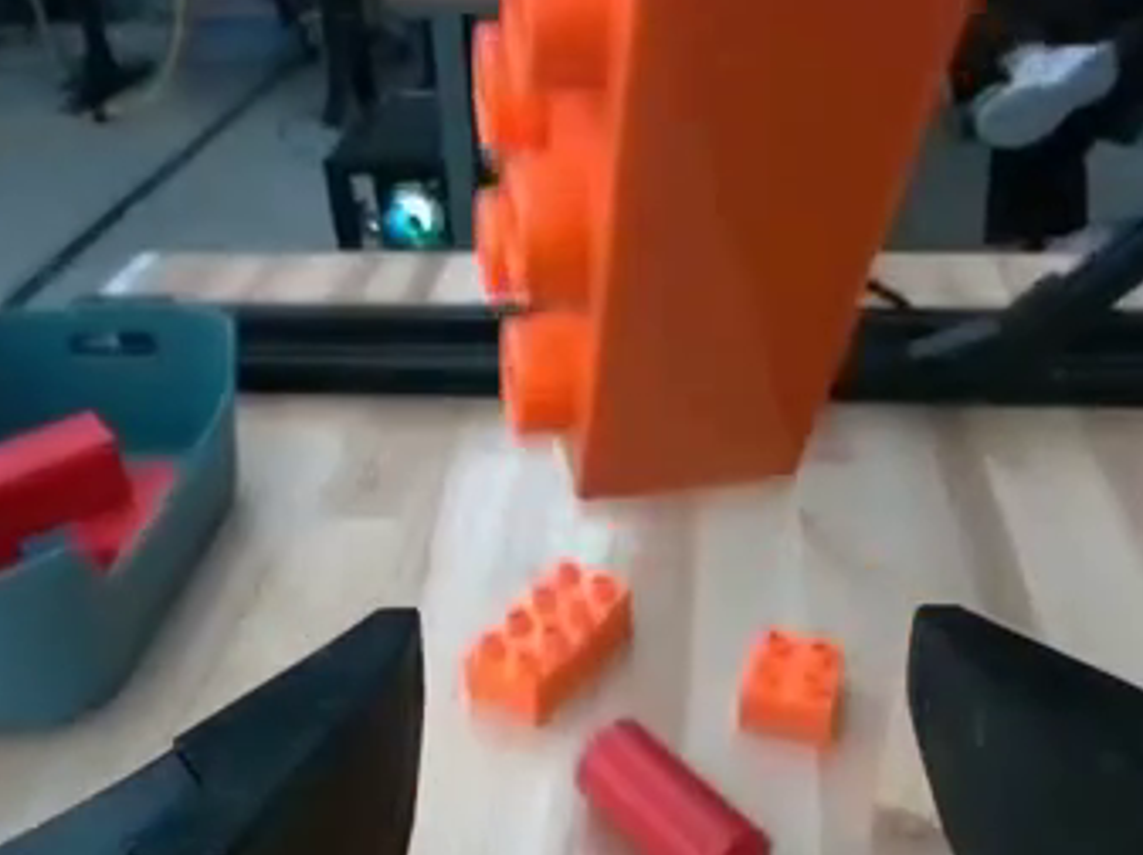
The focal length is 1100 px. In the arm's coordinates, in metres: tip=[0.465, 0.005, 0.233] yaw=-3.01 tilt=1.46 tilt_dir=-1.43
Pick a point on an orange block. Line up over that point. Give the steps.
Orange block: pixel (540, 653)
Going straight down, the gripper lands at: (664, 662)
Error right in the picture ≈ -0.029 m
Error up in the picture ≈ 0.232 m
Picture right, in the arm's axes = (cos(yaw), sin(yaw)) = (cos(-3.01), sin(-3.01)) = (-0.991, -0.131)
Picture up, in the arm's axes = (-sin(yaw), cos(yaw)) = (0.131, -0.991)
Move = error right × picture right + error up × picture up = -0.029 × (-0.991, -0.131) + 0.232 × (0.131, -0.991) = (0.059, -0.226) m
New position = tip + move = (0.465, 0.005) + (0.059, -0.226) = (0.524, -0.221) m
Distance to move = √(0.059² + (-0.226)²) = 0.234 m
Lined up to begin with (within 0.02 m)? 0.234 ≥ 0.02, so no
